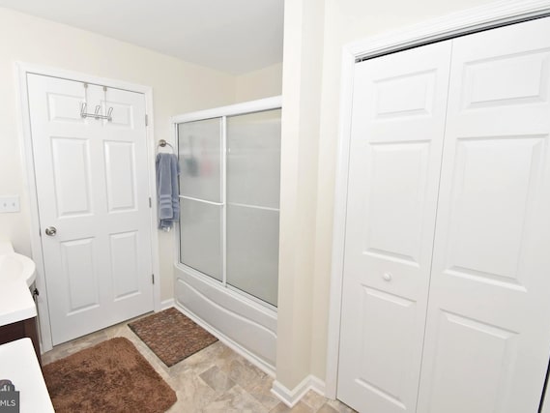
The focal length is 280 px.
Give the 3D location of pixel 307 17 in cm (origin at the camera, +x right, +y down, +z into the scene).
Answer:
(17, -99, 148)

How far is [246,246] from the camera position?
217cm

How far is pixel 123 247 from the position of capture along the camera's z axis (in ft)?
8.17

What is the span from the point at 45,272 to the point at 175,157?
1394 millimetres

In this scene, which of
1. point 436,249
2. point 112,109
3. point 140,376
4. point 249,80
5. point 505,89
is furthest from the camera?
point 249,80

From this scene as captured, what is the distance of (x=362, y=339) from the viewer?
164 cm

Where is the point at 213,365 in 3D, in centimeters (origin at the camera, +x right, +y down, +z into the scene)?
(-46, 118, 207)

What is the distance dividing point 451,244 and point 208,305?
1.93 m

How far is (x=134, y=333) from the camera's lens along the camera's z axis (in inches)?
94.7

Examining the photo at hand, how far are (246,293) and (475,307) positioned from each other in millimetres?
1451

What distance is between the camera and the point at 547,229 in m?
1.12

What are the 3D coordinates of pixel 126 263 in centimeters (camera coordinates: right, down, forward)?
(-138, 53, 252)

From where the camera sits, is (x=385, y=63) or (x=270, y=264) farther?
(x=270, y=264)

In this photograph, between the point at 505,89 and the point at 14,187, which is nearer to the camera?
the point at 505,89

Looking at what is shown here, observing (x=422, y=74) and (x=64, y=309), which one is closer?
(x=422, y=74)

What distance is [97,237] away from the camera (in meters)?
2.33

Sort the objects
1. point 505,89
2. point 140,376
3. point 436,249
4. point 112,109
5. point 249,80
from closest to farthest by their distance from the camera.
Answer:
point 505,89 → point 436,249 → point 140,376 → point 112,109 → point 249,80

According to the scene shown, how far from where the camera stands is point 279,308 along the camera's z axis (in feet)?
5.72

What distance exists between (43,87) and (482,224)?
2.84 meters

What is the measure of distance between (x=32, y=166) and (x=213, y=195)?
52.1 inches

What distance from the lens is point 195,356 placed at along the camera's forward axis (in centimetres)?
215

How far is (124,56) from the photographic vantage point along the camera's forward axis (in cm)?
233

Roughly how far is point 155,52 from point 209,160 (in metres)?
1.13
